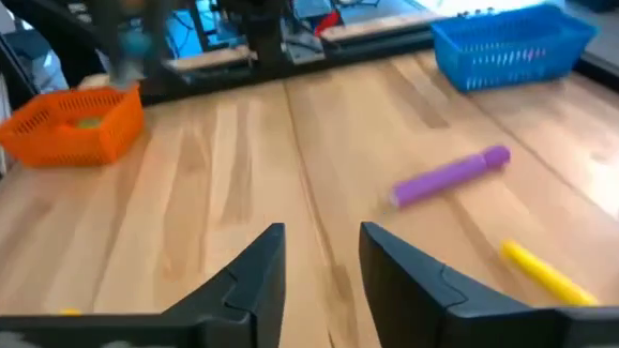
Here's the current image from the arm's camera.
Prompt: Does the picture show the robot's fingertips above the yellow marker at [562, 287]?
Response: Yes.

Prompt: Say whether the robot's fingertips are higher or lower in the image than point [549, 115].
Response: The robot's fingertips are lower in the image.

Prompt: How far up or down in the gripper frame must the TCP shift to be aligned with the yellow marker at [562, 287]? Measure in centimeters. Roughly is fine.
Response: To line the gripper up with the yellow marker at [562, 287] in its own frame, it must move 8 centimeters down.

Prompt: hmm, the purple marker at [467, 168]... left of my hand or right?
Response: Aligning the TCP with the purple marker at [467, 168] requires a shift to the right.

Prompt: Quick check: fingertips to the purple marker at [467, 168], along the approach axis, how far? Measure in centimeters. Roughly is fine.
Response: For the fingertips to be even with the purple marker at [467, 168], the arm must advance 19 centimeters.

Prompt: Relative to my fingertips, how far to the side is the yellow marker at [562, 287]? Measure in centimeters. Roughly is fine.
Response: The lateral offset of the yellow marker at [562, 287] from the gripper fingertips is 16 centimeters right.

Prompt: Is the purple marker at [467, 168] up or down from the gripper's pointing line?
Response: In gripper coordinates, the vertical direction toward the purple marker at [467, 168] is down.

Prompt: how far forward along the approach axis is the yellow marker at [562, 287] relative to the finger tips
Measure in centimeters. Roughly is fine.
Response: Measured along the approach axis, the fingertips are short of the yellow marker at [562, 287] by 8 centimeters.

